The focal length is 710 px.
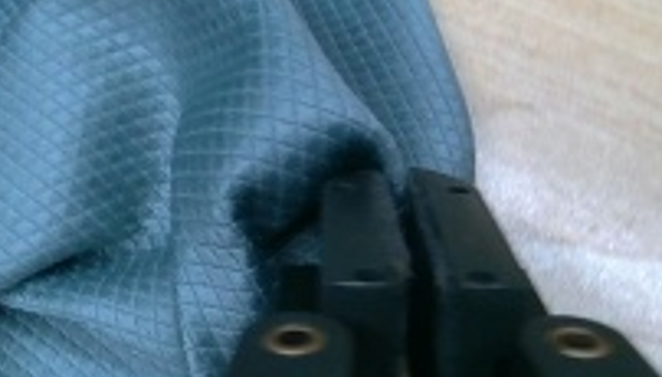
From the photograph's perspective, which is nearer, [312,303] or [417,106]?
[312,303]

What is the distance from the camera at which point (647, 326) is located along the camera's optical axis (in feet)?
0.359

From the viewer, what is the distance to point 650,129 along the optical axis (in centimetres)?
12.4

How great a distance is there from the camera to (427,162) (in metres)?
0.109

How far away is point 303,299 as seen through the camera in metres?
0.085

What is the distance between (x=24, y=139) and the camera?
0.112 m

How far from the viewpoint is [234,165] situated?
10.1 cm

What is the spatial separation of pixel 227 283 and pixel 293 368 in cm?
3.3

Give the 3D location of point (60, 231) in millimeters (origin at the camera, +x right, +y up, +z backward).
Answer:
(-39, -6, -104)

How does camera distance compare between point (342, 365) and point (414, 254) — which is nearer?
point (342, 365)

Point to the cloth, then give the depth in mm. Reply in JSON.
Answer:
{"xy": [21, 175], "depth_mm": 109}

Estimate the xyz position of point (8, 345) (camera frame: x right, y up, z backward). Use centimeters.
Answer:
(-4.8, -2.3, -10.5)

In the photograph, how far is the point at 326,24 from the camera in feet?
0.419

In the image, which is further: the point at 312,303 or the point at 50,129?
the point at 50,129

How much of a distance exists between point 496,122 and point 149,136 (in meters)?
0.061

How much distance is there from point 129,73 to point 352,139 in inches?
1.66

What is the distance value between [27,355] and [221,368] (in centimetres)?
3.1

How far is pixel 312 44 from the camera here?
113mm
